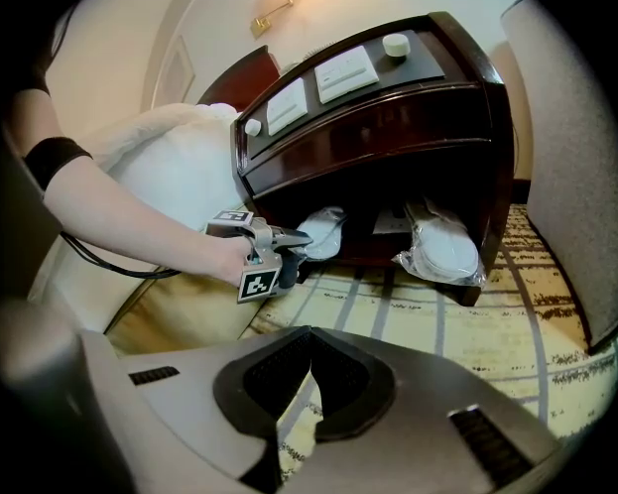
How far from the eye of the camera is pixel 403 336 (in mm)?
235

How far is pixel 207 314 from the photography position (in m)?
0.305

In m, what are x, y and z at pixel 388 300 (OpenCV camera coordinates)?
(0.185, 0.123, 0.314)

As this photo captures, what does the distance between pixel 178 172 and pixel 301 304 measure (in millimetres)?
458

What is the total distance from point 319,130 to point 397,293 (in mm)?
365

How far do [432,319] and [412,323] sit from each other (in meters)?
0.042

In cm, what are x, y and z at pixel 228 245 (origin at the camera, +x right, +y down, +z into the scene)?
(-11.0, -0.2, 19.2)

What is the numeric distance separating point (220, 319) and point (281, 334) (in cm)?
34.6

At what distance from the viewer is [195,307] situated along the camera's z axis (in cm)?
28.5

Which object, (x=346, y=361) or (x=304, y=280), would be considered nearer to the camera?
(x=346, y=361)

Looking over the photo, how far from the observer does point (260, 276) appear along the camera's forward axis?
0.181 m

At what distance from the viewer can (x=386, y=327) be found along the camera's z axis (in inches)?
10.43

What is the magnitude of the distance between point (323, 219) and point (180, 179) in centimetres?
34.9

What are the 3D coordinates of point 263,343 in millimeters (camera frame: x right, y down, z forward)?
(-27, 57, 77)

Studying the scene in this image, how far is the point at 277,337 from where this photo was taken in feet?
0.278

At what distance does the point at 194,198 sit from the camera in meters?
0.289

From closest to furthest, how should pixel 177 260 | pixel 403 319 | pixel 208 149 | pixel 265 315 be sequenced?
pixel 177 260
pixel 403 319
pixel 208 149
pixel 265 315

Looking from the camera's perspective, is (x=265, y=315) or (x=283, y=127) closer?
(x=283, y=127)

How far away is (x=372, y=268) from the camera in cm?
41.4

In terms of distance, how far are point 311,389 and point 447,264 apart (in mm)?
320

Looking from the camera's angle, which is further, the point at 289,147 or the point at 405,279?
the point at 405,279

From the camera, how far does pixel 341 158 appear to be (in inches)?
7.93

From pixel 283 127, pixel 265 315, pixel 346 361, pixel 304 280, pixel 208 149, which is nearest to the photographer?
pixel 346 361
